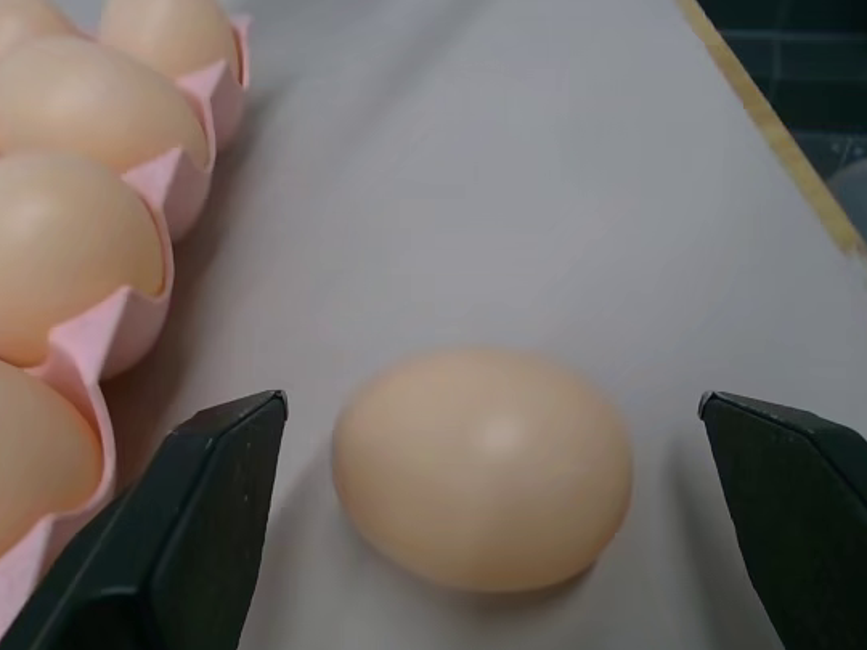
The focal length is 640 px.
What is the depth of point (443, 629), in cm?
9.9
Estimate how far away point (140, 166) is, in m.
0.136
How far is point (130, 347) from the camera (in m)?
0.121
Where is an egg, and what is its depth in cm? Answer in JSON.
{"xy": [484, 471], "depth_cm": 8.1}
